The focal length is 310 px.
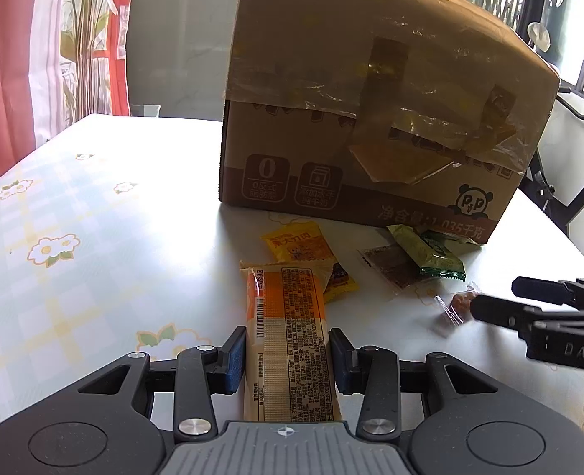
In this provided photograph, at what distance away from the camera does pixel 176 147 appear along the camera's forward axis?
365 mm

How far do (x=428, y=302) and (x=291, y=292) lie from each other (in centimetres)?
12.4

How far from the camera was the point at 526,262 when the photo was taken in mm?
308

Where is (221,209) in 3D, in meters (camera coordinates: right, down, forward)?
(-0.061, -0.025, 0.268)

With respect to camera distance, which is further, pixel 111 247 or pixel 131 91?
pixel 131 91

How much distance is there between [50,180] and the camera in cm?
26.4

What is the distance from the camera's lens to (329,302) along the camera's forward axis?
0.666 feet

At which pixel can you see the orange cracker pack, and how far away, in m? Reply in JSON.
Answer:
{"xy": [288, 342], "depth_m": 0.132}

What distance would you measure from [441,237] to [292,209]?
6.05 inches

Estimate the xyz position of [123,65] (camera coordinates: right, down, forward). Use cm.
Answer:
(-41.9, -44.4, 62.0)

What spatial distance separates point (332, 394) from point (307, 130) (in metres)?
0.187

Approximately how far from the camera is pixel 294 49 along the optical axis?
19.3cm

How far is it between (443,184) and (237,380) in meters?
0.246

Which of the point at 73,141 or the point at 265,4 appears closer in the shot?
the point at 265,4

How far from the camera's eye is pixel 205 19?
3.659 ft

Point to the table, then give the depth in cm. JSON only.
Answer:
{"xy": [104, 229], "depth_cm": 21.9}

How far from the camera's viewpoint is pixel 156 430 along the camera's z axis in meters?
0.053

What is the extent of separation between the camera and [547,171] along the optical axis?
134.1 cm

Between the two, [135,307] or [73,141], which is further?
[73,141]
